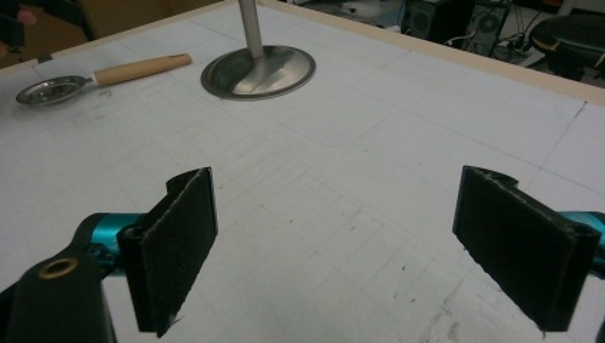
Q: Depth check: which is nearer the camera, the spot at (72, 55) or the small metal strainer @ (50, 89)? Tell me briefly.
A: Looks like the small metal strainer @ (50, 89).
Q: Depth check: which is nearer the camera, the spot at (524, 145) or the spot at (581, 49)? Tell me briefly.
A: Looks like the spot at (524, 145).
Q: Depth check: which is nearer the camera, the spot at (207, 243) or the spot at (268, 15)? Tell me briefly.
A: Looks like the spot at (207, 243).
Q: Estimate how far the spot at (397, 116) lies from the small metal strainer @ (50, 89) in the physical scene. Report lengths in mm. Tell me briefly.
A: ~428 mm
Q: Let me know the depth of the spot at (397, 116). Report lengths in mm. Tell me briefly.
A: 311 mm from the camera.
Q: Give me the depth of the spot at (430, 132). Report lengths in mm. Tell me briefly.
A: The camera is 289 mm from the spot at (430, 132).
Q: Length of the straight line joining the spot at (524, 145) and the spot at (72, 55)? Report lengths in mm. Tell me briefly.
A: I'd say 621 mm.
